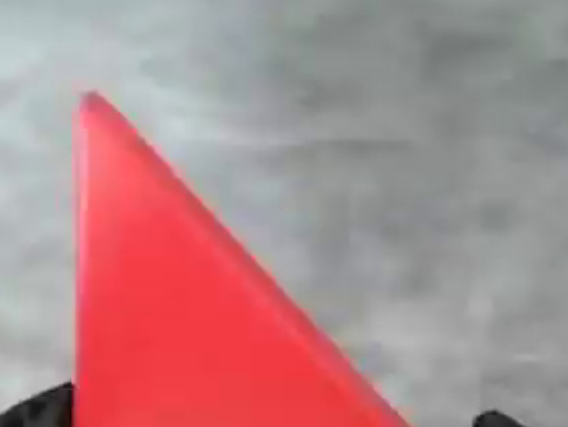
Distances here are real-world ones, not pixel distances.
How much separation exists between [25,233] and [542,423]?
0.111 metres

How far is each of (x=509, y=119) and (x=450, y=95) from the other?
1.2 cm

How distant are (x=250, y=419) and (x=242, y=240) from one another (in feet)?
0.219

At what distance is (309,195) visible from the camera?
0.173m

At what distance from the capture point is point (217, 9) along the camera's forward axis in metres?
0.162

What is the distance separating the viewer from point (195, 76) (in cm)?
16.5

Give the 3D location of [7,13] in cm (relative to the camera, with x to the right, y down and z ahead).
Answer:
(-4.8, -3.5, 15.9)

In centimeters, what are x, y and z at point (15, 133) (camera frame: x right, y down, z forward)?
(-4.9, -1.5, 16.5)

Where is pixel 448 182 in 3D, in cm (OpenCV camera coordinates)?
(3.0, -0.6, 17.5)

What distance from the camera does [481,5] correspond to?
0.165 metres

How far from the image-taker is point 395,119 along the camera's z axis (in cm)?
17.0

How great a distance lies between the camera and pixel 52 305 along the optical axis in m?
0.176

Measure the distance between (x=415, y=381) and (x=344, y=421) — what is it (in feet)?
0.259

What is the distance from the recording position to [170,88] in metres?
0.165

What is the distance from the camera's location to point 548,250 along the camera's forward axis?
0.591ft

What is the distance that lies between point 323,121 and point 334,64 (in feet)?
0.034

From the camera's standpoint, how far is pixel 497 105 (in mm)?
171

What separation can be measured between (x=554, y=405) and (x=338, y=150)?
71mm
